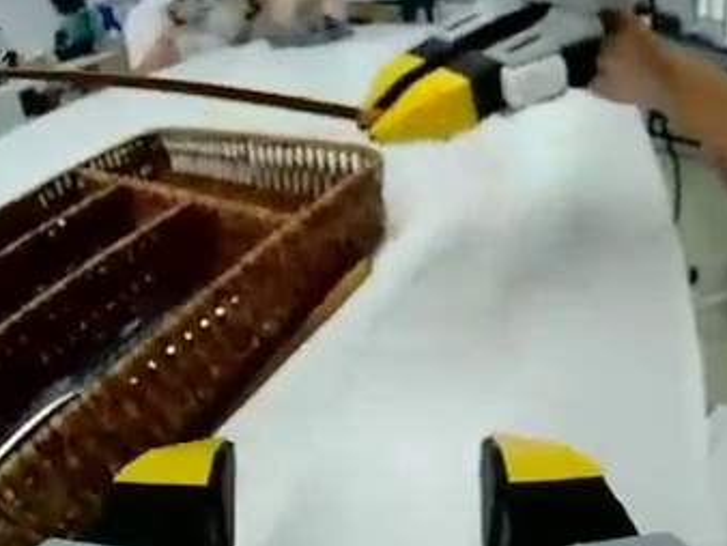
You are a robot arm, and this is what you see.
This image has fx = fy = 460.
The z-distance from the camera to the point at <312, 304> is 9.6 inches.
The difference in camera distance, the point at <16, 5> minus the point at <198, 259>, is 86.7 inches.
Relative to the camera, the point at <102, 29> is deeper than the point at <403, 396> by 95.4 inches.
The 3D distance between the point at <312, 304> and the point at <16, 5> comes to 167.5 inches.
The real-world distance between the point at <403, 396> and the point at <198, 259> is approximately 6.0 inches.
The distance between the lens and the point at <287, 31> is 45.3 inches.
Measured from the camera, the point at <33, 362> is 7.0 inches away.
